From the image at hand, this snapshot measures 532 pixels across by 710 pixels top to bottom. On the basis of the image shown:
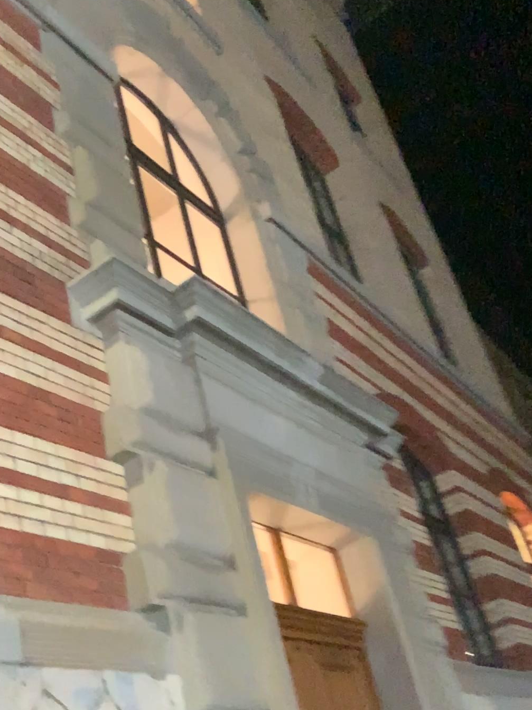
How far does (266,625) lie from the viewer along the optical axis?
422 cm

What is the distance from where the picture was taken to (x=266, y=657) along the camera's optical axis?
161 inches

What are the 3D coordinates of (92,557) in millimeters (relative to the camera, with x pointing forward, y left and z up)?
(3706, 773, -901)

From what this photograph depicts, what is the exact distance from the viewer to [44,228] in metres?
4.74

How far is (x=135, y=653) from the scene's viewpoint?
3.48 metres

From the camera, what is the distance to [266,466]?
4.87 metres

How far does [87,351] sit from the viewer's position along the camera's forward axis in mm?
4448

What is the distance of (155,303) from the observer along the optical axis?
484 centimetres

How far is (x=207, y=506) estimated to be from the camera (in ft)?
14.3

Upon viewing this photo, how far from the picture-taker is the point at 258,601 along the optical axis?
14.1 feet

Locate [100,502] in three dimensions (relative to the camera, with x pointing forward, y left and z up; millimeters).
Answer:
(3927, 780, -692)

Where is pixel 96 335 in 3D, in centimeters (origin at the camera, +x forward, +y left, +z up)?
(455, 92, 10)
